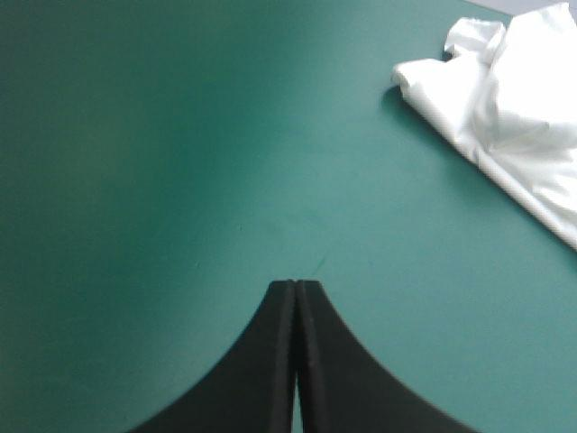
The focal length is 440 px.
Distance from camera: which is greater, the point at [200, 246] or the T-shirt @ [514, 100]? T-shirt @ [514, 100]
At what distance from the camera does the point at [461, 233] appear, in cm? 35.5
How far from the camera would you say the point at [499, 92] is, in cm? 38.1
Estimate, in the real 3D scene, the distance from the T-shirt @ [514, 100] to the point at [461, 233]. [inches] 4.9
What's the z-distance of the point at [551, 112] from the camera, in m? 0.369
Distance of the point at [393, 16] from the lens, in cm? 51.0
